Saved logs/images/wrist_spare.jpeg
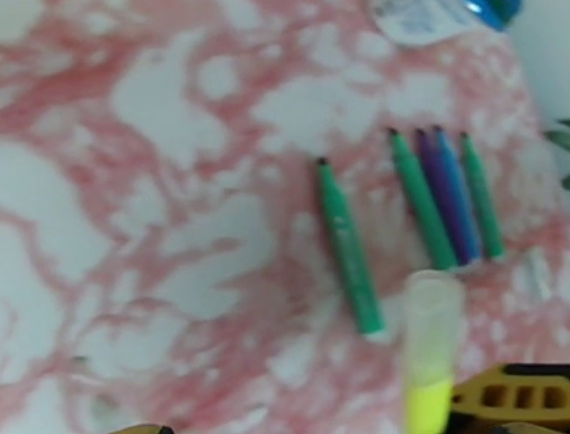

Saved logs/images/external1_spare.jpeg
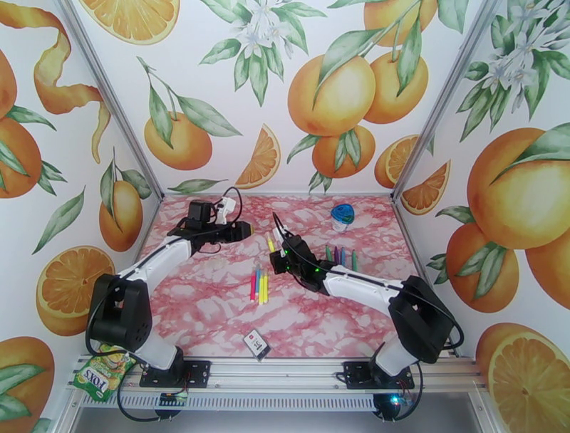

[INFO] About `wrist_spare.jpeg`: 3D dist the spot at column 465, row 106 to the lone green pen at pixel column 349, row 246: 9.8 inches
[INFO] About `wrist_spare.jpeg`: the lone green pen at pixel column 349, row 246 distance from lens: 14.0 inches
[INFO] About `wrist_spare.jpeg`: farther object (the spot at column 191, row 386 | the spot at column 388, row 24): the spot at column 388, row 24
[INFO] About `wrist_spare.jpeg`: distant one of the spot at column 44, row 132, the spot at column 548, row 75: the spot at column 548, row 75
